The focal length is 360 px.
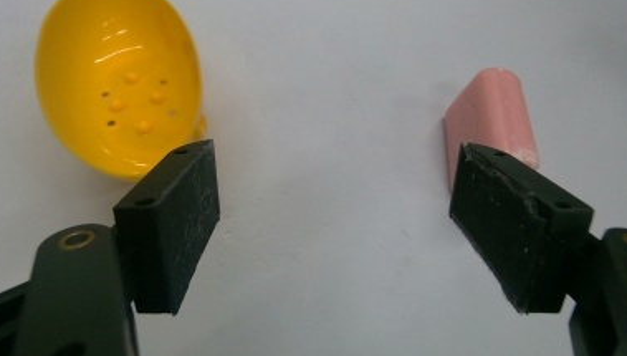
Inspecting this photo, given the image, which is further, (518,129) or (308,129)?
(308,129)

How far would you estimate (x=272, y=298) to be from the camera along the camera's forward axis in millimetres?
189

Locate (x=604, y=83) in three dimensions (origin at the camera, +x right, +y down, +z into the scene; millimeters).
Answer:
(267, -86, 326)

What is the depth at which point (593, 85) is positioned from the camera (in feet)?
1.055

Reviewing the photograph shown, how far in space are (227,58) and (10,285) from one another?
183 mm

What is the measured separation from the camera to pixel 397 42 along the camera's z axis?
0.991 feet

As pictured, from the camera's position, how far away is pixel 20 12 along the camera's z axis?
24.7 cm

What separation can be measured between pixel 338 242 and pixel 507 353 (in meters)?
0.110

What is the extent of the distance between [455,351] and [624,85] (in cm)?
31.1

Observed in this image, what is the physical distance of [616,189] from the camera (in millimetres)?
267

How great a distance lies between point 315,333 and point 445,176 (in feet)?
0.444

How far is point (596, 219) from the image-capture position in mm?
250

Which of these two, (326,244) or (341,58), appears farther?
(341,58)

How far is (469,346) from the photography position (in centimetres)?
19.6

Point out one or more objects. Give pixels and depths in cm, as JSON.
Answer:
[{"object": "yellow bowl", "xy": [116, 75], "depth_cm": 20.5}]

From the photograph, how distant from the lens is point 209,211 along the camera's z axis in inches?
3.99

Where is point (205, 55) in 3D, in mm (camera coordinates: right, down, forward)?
(-77, -88, 257)
